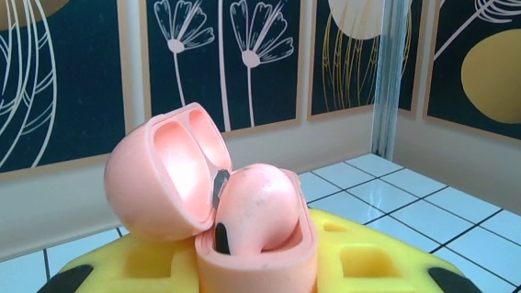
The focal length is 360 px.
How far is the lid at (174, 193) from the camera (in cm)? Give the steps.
Physical span ≈ 2.2 cm
Endpoints: (146, 123), (192, 235)
Span in the image = √((192 − 146)² + (235 − 123)²) = 121 px
Distance = focal length × physical span ÷ span in the image = 360 × 2.2 ÷ 121 = 6.5 cm
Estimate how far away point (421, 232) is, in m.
0.569
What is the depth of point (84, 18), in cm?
51.8
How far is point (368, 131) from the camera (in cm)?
91.9
